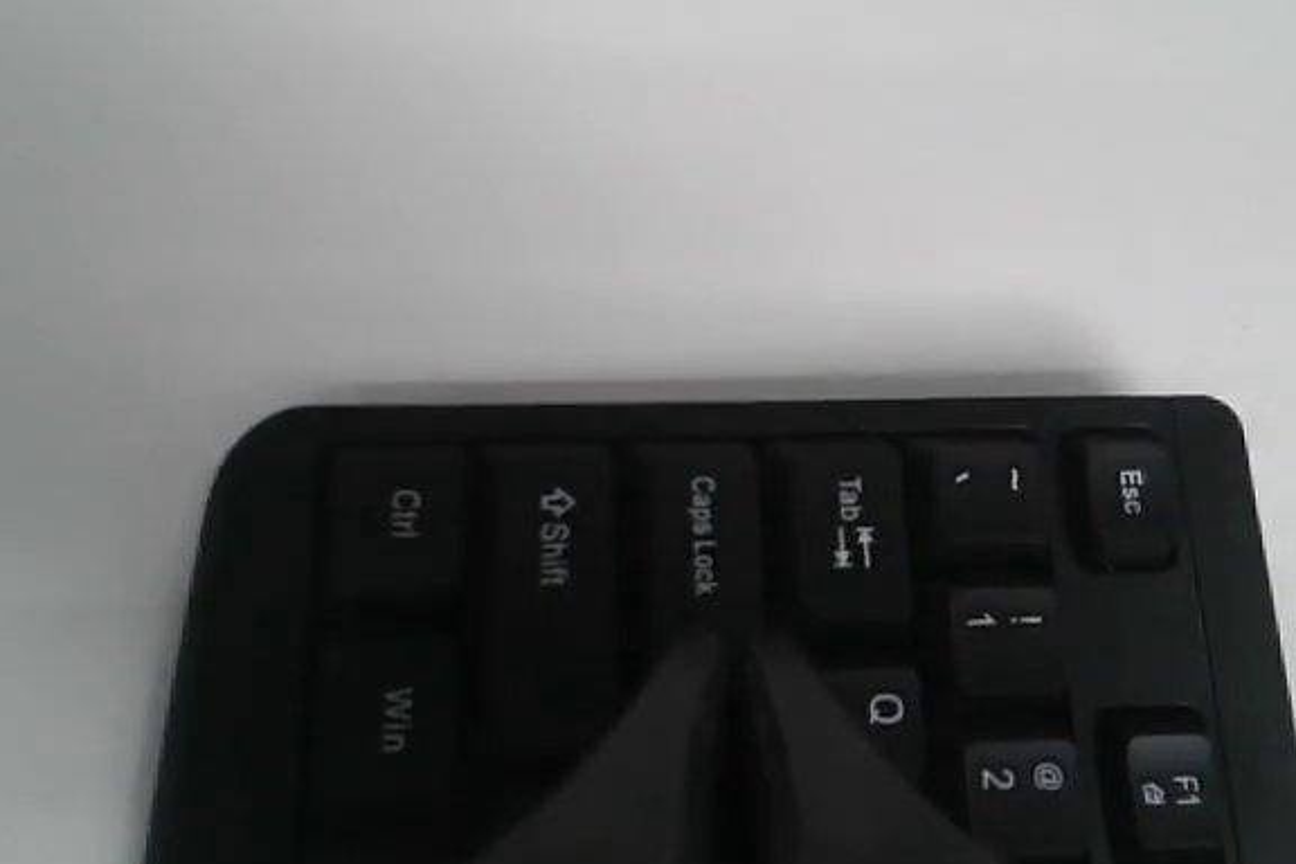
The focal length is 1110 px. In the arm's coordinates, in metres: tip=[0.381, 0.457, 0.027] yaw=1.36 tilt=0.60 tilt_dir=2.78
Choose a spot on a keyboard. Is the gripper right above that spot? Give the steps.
Keyboard: at (1022, 586)
Going straight down, the gripper lands at: (698, 757)
Error right in the picture ≈ 0.039 m
Error up in the picture ≈ 0.022 m
Picture right, in the arm's axes = (cos(yaw), sin(yaw)) = (cos(1.36), sin(1.36)) = (0.209, 0.978)
Picture up, in the arm's axes = (-sin(yaw), cos(yaw)) = (-0.978, 0.209)
Move = error right × picture right + error up × picture up = 0.039 × (0.209, 0.978) + 0.022 × (-0.978, 0.209) = (-0.013, 0.043) m
New position = tip + move = (0.381, 0.457) + (-0.013, 0.043) = (0.368, 0.500) m
Distance to move = √((-0.013)² + 0.043²) = 0.045 m
Lined up (within 0.02 m)? 0.045 ≥ 0.02, so no
